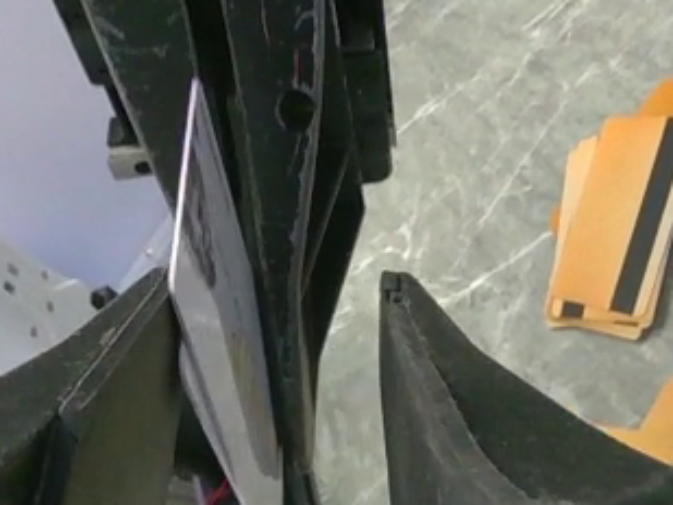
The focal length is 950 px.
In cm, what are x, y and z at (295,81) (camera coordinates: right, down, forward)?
(-0.9, -3.6, 19.6)

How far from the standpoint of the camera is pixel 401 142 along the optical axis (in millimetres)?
578

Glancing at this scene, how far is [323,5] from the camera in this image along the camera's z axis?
0.190m

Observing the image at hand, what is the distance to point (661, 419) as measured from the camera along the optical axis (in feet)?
1.192

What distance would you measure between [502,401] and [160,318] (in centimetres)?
5.0

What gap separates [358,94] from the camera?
232 mm

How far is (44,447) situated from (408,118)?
51.8 centimetres

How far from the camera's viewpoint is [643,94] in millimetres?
425

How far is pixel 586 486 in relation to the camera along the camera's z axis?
71mm

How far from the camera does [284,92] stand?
197 millimetres

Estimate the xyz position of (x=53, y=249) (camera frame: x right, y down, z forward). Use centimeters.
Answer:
(-25.8, -0.4, 85.7)

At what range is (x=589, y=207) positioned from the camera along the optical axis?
1.381 ft

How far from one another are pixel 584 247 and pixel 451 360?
1.073 ft

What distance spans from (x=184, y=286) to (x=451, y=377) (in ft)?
0.181

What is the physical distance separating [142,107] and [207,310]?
0.207ft

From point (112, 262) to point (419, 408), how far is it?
0.824 m

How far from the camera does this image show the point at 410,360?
0.104 metres

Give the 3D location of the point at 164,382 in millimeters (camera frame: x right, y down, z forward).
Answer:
(-23, 17, 127)
